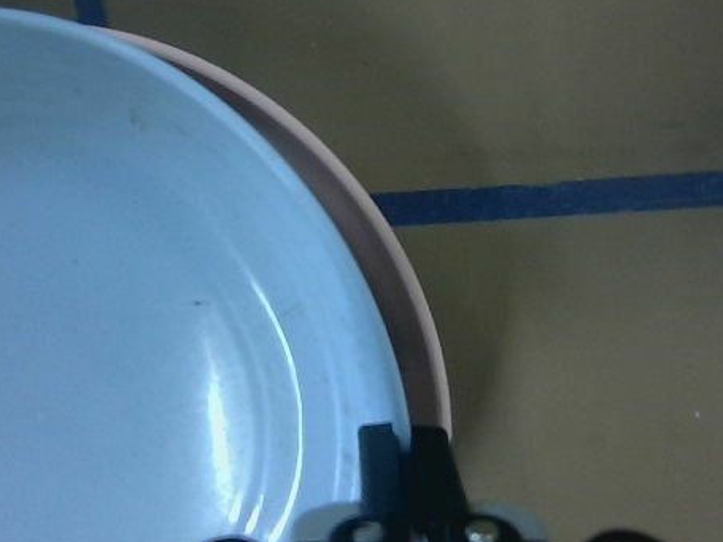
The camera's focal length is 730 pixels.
1. How far left or right of the fingertips is the blue plate at (113, 348)? Answer in cm. Use signs: + is right.
-7.5
2. Distance of the blue plate at (113, 348) from the lens? Answer in cm.
19.6
